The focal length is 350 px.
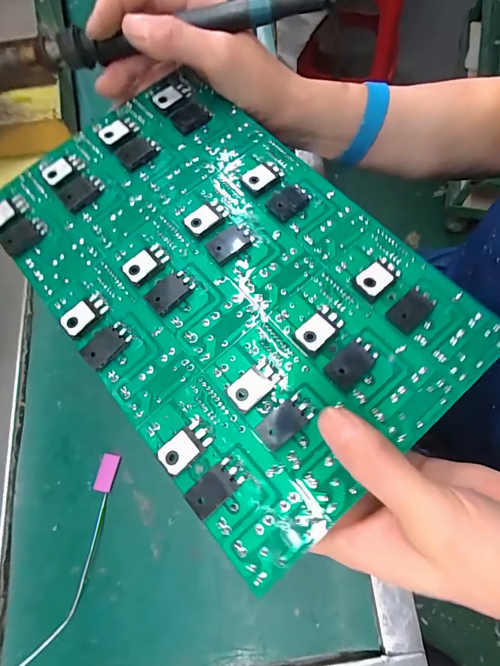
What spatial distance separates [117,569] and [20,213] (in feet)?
0.791

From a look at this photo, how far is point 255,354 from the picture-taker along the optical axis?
18.0 centimetres

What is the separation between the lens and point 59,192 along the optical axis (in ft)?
0.763

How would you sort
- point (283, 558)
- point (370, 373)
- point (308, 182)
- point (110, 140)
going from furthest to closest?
point (110, 140)
point (308, 182)
point (370, 373)
point (283, 558)

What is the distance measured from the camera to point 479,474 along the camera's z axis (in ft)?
0.511

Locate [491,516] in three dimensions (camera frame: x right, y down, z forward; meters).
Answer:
(0.091, 0.069, 0.121)

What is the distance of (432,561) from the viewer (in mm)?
124

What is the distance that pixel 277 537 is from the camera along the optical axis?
15.0cm

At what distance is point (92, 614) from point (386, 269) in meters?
0.282

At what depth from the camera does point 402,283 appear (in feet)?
0.607

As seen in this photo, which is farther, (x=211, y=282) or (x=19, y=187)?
(x=19, y=187)

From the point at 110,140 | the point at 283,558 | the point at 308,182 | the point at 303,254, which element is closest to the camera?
the point at 283,558

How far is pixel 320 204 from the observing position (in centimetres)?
20.9

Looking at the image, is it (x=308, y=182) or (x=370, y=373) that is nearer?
(x=370, y=373)

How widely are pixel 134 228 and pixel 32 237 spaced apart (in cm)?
6.5

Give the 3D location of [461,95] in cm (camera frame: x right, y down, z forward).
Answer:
(17.6, -19.6, 28.2)

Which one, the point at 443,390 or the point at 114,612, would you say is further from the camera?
the point at 114,612

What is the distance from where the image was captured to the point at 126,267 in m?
0.203

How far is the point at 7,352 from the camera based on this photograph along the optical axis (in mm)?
291

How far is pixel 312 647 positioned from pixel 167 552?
0.360ft

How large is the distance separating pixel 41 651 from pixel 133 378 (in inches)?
7.59

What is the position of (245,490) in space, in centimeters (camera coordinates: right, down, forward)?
(-0.1, 7.3, 15.8)

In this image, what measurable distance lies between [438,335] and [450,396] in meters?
0.032
